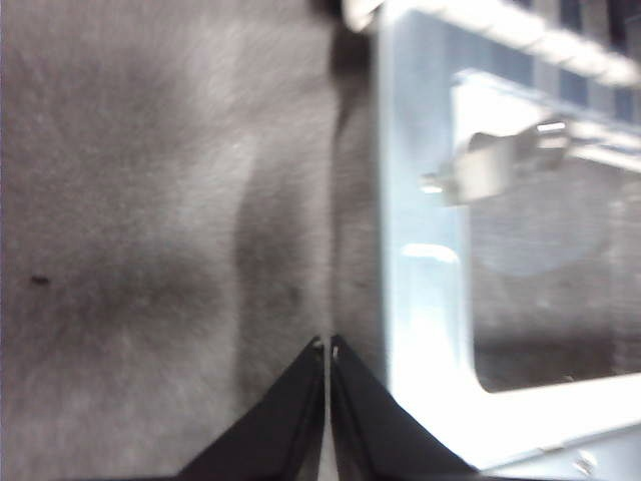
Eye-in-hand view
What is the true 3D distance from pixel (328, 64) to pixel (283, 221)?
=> around 6.7 cm
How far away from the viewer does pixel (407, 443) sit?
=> around 7.2 cm
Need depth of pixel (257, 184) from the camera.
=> around 15.5 cm
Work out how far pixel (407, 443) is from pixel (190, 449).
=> around 8.5 cm
